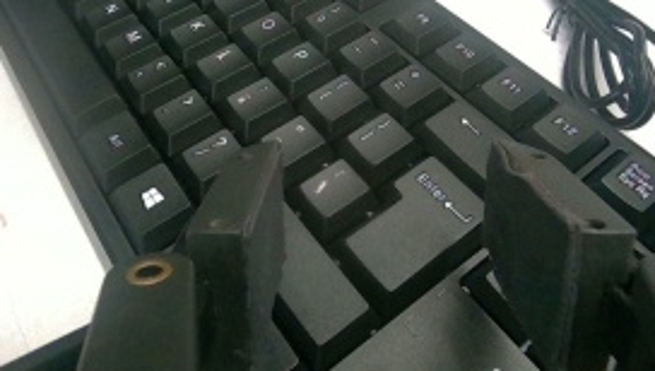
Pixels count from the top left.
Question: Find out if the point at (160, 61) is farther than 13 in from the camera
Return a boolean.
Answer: False

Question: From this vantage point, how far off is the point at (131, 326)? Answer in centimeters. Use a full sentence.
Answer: The camera sees the point at (131, 326) at a depth of 6.2 cm.

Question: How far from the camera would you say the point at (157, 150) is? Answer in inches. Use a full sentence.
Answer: The point at (157, 150) sits 5.9 in from the camera.

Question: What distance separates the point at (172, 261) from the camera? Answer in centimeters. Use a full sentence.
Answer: Seen from the camera, the point at (172, 261) lies at a depth of 7.3 cm.

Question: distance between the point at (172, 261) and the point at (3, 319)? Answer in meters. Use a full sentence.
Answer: The Euclidean distance from the point at (172, 261) to the point at (3, 319) measures 0.094 m.

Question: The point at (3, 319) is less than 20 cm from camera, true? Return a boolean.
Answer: True

